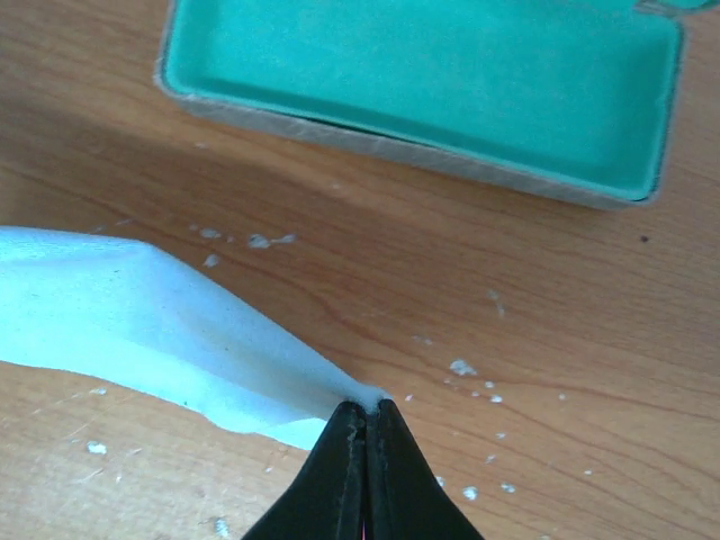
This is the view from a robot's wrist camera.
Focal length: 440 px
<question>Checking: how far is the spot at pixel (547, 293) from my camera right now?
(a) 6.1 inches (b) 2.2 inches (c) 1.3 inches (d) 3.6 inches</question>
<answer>a</answer>
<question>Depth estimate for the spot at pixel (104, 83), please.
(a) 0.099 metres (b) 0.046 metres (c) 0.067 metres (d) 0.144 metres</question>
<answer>d</answer>
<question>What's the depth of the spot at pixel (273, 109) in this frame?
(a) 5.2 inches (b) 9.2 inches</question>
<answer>a</answer>
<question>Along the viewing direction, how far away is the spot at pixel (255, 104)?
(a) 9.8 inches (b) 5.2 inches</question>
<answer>b</answer>
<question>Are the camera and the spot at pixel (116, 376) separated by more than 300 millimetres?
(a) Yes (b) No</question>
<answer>b</answer>
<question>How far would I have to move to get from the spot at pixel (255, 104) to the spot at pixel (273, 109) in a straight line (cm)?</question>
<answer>0.6 centimetres</answer>
